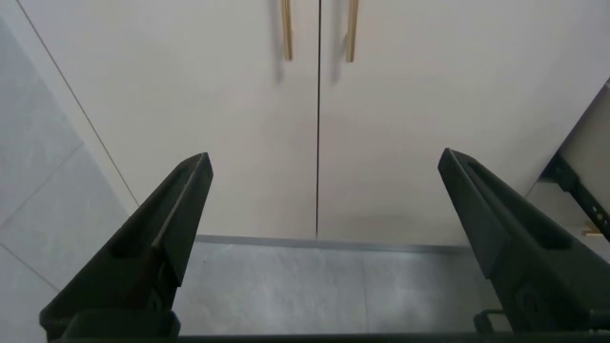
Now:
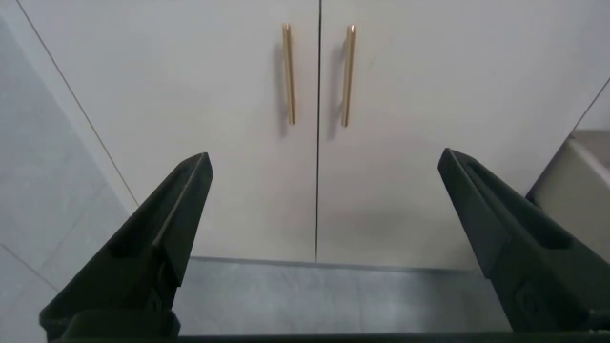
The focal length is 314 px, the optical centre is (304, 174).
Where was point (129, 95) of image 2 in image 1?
[101, 29]
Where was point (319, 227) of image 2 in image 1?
[320, 197]
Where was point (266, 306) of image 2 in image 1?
[262, 289]
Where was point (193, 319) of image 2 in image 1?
[183, 302]
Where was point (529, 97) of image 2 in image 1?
[565, 28]
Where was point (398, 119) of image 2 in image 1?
[411, 58]
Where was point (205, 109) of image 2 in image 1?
[189, 46]
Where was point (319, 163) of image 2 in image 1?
[320, 116]
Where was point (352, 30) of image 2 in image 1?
out of view
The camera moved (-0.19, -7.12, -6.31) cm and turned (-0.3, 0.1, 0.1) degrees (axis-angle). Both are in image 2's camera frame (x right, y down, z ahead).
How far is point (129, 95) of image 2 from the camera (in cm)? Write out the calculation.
Same point in image 1: (101, 29)
Lens distortion: small
Without the rotation = (101, 29) rotated by (0.3, -0.1, -0.1) degrees = (99, 27)
Shift in y = 27 − 95 = -68 px
Pixels from centre = 27 − 174 = -147 px
Depth = (focal length × move down − pixels from centre × move ahead) ÷ shift = (314 × (-7.12) − (-147) × (-6.31)) ÷ (-68) = (-2235.68 − 927.57) ÷ (-68) = -3163.25 ÷ (-68) = 46.5 cm
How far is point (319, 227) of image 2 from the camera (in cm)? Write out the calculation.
Same point in image 1: (320, 197)
Lens distortion: small
Without the rotation = (320, 197) rotated by (0.3, -0.1, -0.1) degrees = (319, 195)
Shift in y = 195 − 227 = -32 px
Pixels from centre = 195 − 174 = 21 px
Depth = (focal length × move down − pixels from centre × move ahead) ÷ shift = (314 × (-7.12) − 21 × (-6.31)) ÷ (-32) = (-2235.68 − (-132.51)) ÷ (-32) = -2103.17 ÷ (-32) = 65.7 cm
